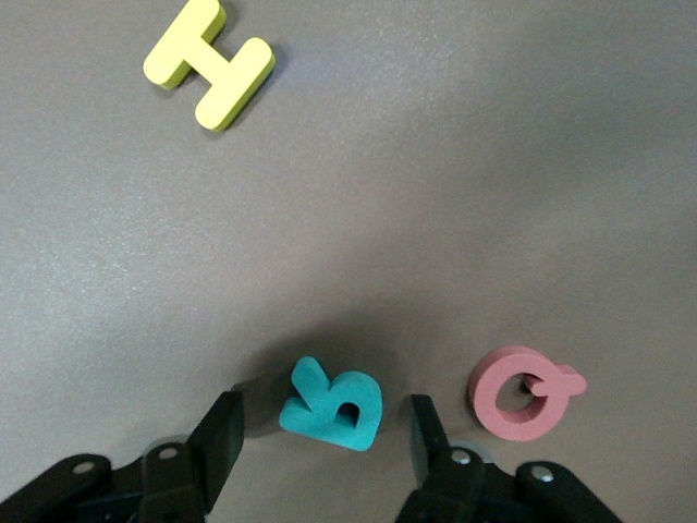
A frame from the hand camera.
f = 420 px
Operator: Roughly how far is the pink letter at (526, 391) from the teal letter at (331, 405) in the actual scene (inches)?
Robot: Roughly 2.8 inches.
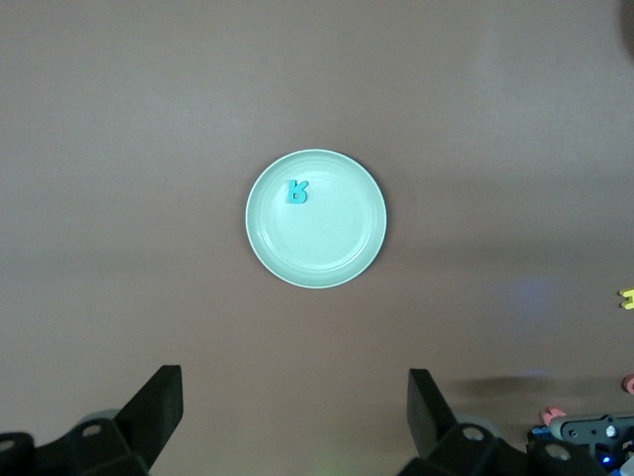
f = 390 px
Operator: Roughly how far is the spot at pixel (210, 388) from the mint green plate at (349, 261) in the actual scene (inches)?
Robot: Roughly 12.8 inches.
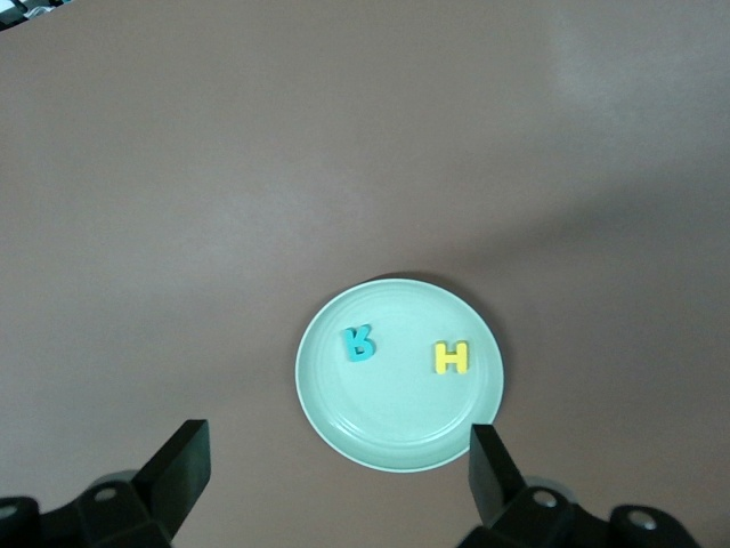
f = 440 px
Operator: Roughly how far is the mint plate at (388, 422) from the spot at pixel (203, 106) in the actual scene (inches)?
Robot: Roughly 14.3 inches.
